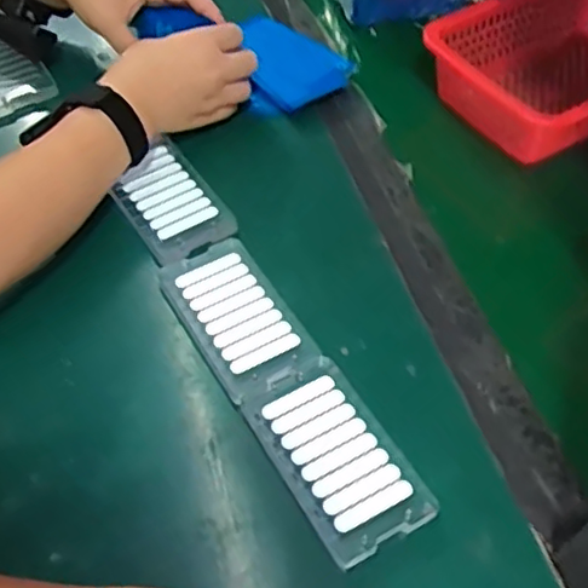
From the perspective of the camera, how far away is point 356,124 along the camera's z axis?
65.6cm

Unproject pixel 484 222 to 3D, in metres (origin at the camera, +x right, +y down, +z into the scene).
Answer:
(0.175, -0.066, 0.701)

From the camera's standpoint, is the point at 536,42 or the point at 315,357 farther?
the point at 536,42

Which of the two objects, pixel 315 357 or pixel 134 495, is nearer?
pixel 134 495

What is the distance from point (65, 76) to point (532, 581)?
59.6 cm

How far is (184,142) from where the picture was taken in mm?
631

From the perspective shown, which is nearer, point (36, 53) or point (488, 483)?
point (488, 483)

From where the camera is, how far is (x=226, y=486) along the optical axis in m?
0.448

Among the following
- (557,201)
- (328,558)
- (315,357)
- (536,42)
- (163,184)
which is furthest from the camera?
(536,42)

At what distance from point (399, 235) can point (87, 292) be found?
241mm

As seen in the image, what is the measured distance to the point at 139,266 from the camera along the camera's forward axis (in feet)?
1.770

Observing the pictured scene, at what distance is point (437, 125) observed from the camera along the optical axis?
73.2 centimetres

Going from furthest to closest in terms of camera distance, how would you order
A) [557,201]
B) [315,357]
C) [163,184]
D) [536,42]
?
[536,42] → [557,201] → [163,184] → [315,357]

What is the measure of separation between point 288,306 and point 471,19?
0.335 metres

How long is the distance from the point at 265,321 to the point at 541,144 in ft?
0.904

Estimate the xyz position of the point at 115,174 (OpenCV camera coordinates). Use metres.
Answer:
(-0.133, -0.088, 0.543)

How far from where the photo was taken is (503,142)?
62.8cm

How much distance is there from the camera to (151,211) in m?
0.568

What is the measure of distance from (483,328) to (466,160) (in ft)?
0.780

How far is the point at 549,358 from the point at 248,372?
0.230 m

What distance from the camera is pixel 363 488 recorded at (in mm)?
438

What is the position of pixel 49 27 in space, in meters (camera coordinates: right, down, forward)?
(-0.229, -0.249, 0.683)

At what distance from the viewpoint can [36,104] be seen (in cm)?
65.7
